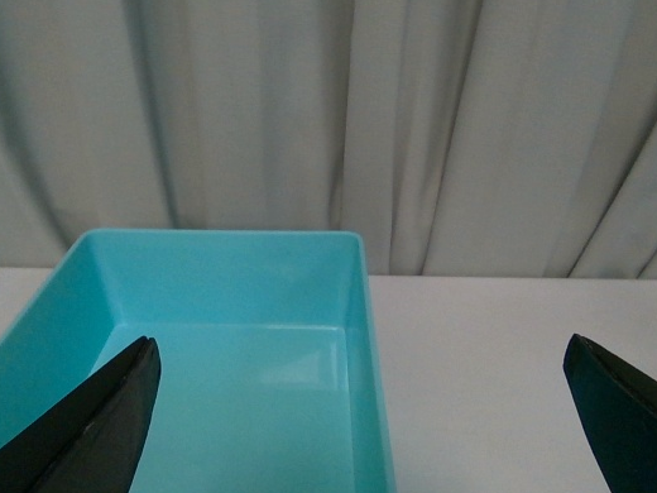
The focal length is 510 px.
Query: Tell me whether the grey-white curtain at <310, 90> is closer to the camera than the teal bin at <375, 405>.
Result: No
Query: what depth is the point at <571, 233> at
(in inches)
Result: Roughly 20.9 inches from the viewpoint.
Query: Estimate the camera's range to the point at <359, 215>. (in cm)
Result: It's 50.1 centimetres away.
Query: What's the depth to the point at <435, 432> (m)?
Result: Its depth is about 0.389 metres.
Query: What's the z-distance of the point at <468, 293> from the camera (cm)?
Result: Somewhere near 53.5 centimetres.
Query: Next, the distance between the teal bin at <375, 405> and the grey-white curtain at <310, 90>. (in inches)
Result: 10.7 inches
